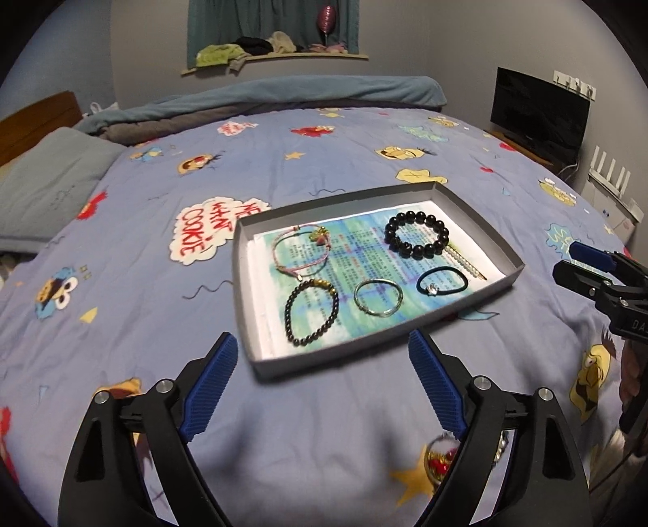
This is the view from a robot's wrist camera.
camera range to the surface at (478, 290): 0.197 metres
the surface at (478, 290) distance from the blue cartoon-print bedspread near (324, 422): 0.173 metres
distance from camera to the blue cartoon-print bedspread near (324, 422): 0.159 metres
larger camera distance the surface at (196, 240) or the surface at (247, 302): the surface at (196, 240)
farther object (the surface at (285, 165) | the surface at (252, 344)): the surface at (285, 165)
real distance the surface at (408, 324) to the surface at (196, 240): 0.282 metres
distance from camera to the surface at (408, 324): 0.188 metres
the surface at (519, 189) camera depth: 0.412 metres
